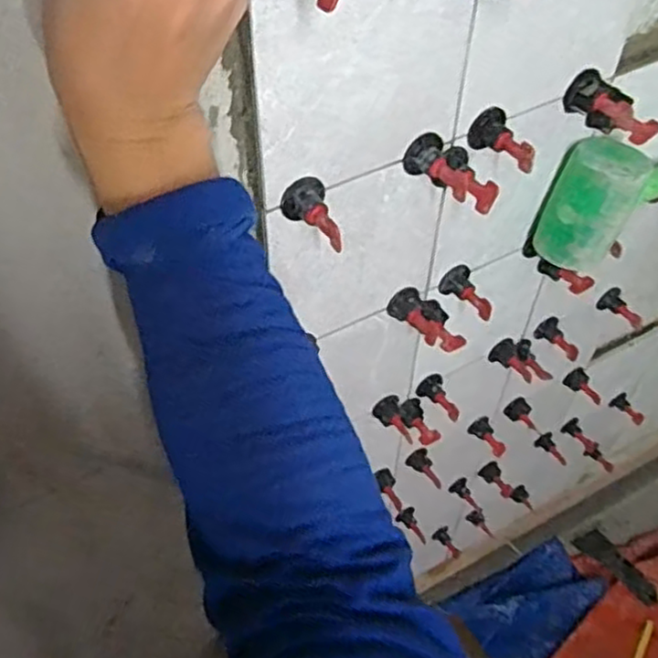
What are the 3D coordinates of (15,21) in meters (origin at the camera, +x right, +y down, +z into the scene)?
(-0.148, -0.144, 0.318)

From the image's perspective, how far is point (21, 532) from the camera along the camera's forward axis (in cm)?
57.2

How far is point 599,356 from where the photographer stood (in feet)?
3.282

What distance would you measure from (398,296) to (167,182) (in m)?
0.322

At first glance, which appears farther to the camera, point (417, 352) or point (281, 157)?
point (417, 352)

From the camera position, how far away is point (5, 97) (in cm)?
33.5

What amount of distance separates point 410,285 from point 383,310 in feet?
0.102

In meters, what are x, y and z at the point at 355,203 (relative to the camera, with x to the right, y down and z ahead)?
(0.018, -0.088, 0.492)

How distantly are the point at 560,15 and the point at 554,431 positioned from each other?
0.707m

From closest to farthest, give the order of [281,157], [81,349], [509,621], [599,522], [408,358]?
1. [281,157]
2. [81,349]
3. [408,358]
4. [509,621]
5. [599,522]

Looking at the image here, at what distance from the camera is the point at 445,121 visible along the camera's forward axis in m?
0.488

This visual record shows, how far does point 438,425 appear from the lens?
856mm

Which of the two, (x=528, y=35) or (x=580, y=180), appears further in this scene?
(x=580, y=180)

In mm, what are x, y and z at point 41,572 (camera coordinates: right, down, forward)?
(-279, 236, 632)

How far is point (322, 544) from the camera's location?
0.304 m

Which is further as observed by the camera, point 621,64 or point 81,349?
point 621,64

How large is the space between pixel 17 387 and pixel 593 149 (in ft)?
1.568

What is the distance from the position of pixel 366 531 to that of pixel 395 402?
0.400 meters

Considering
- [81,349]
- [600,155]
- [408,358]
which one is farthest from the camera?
[408,358]

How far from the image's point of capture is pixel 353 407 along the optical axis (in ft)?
2.201

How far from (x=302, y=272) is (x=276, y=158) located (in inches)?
4.14

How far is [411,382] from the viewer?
0.717 m

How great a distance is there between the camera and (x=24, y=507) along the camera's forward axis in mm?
541
